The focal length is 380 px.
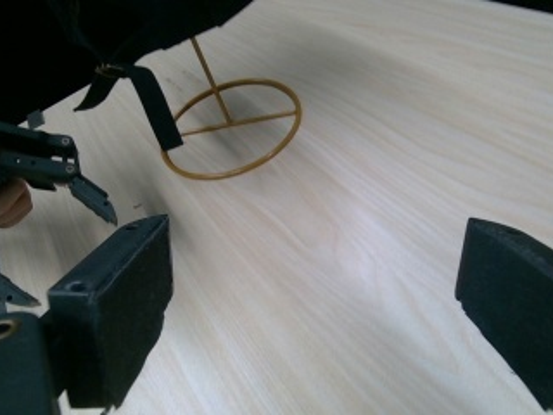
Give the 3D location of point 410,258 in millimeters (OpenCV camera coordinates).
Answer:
(94, 36, 264)

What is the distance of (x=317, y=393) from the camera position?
0.226 metres

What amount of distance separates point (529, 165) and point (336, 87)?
0.204 metres

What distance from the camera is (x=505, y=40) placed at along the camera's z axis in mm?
387

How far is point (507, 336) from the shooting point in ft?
0.263

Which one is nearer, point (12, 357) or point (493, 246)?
point (12, 357)

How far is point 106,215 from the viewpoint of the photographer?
0.883ft

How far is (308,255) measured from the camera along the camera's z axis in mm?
287

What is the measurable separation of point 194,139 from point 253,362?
0.841ft

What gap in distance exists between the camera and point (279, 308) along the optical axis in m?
0.266

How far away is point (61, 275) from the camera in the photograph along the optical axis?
339mm

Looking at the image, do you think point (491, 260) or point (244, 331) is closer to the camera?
point (491, 260)

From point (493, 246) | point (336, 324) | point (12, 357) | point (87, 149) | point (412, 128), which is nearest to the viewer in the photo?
point (12, 357)

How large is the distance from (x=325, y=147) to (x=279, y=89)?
0.394ft

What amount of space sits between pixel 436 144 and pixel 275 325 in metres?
0.205

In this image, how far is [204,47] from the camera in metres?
0.549

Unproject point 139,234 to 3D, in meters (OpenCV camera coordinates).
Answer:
(-0.030, 0.006, 0.083)

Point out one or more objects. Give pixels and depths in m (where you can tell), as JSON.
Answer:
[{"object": "black strap", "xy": [149, 104], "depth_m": 0.270}, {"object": "ring", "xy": [232, 130]}]
